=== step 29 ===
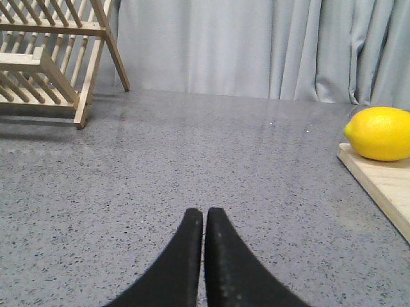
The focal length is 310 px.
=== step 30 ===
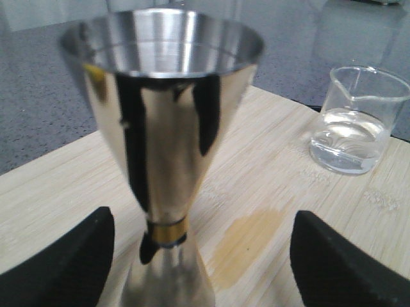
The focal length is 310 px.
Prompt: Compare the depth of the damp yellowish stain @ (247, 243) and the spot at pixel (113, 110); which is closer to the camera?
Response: spot at pixel (113, 110)

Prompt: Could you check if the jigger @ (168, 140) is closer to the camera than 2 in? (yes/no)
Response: no

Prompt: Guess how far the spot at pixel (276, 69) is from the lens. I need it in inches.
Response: 16.3

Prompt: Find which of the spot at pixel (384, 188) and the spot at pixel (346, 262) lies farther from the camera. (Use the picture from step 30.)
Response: spot at pixel (384, 188)

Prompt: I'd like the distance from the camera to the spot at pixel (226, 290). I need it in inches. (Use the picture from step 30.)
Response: 5.7

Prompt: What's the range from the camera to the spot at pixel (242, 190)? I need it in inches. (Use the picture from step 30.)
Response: 7.8

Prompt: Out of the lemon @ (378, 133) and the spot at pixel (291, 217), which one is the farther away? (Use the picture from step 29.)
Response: lemon @ (378, 133)

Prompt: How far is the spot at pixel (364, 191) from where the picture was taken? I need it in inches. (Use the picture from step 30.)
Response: 8.0

